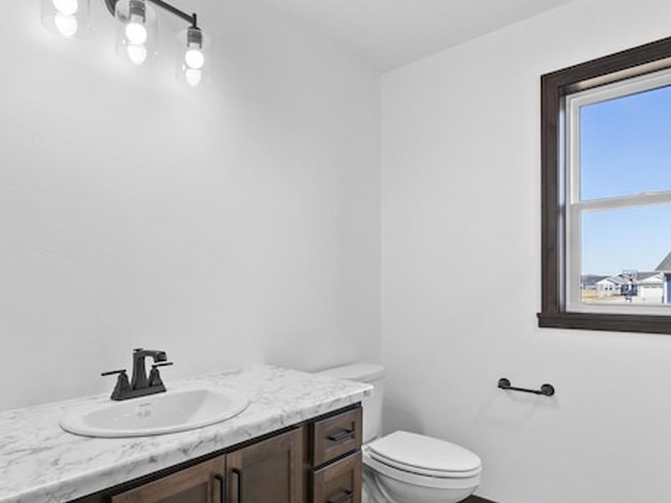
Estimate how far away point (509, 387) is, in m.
2.153
